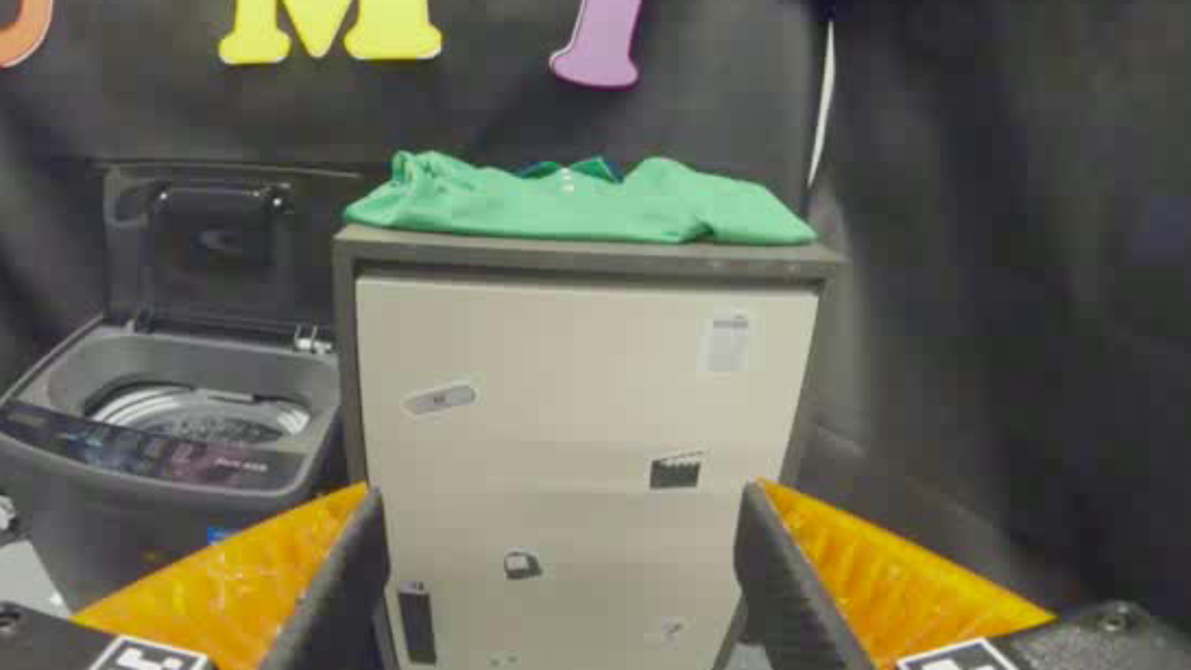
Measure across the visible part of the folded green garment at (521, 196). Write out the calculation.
Actual span ≈ 37.3 cm
Opposite edges: (370, 192), (786, 204)
Span in the image = sqrt((786 - 370)^2 + (204 - 192)^2) = 416 px
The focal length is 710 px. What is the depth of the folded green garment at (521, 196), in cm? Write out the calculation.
Distance = focal length * actual span / span in the image = 710 * 37.3 / 416 = 63.7 cm
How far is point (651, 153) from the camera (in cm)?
121.4
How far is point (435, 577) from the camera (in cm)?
61.8
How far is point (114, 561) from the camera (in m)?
0.57
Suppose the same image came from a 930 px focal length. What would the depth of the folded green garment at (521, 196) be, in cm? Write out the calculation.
Distance = focal length * actual span / span in the image = 930 * 37.3 / 416 = 83.4 cm
